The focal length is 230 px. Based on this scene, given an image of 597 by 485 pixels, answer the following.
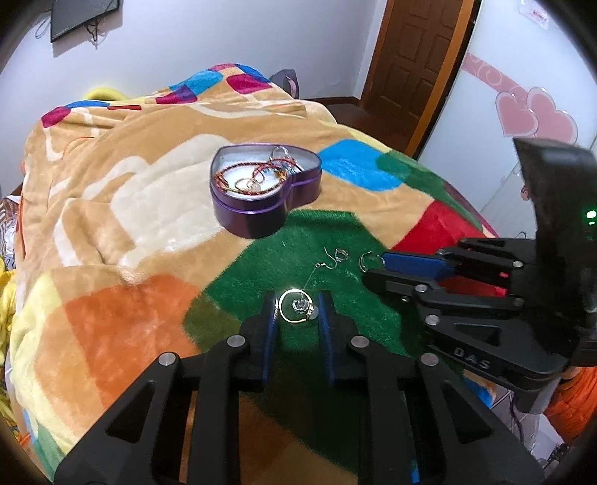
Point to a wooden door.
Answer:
(414, 56)

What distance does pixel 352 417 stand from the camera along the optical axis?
0.094 m

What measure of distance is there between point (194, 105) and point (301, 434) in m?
0.399

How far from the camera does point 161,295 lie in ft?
0.432

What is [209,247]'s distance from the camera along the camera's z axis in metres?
0.158

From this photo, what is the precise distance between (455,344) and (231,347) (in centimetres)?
9.5

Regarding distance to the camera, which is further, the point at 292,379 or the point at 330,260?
the point at 330,260

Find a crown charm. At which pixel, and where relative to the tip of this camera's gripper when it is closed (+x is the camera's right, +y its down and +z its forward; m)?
(295, 306), offset (-0.002, 0.006, 0.009)

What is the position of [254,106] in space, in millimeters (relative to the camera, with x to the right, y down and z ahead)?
(-108, -325, 481)

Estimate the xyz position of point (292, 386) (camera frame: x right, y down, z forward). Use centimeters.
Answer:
(-0.3, 7.8, 10.5)

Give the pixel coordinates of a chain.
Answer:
[334,266]

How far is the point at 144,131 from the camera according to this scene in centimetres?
22.1

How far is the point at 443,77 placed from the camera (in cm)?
68.5

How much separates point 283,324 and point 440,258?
11.5cm

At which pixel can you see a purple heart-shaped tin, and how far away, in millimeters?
(261, 213), 156 millimeters

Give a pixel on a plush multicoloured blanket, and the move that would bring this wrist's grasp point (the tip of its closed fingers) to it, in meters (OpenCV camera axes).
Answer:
(149, 209), offset (-0.138, -0.064, 0.049)

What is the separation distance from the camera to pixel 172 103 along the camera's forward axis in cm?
49.6

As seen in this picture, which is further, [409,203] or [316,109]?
[316,109]

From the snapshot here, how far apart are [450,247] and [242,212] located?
15.5 cm

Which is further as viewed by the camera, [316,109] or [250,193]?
[316,109]

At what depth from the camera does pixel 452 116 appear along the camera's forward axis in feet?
2.616

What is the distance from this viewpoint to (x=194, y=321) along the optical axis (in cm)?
12.2
